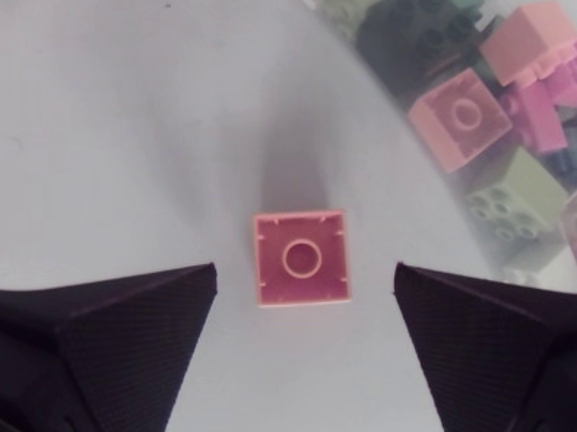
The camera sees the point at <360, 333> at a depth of 5.0in.
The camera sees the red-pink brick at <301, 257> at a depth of 4.4in.
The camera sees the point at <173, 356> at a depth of 3.3in.
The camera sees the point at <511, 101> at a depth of 4.2in.
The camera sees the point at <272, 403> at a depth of 4.9in.
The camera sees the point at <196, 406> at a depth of 4.9in.
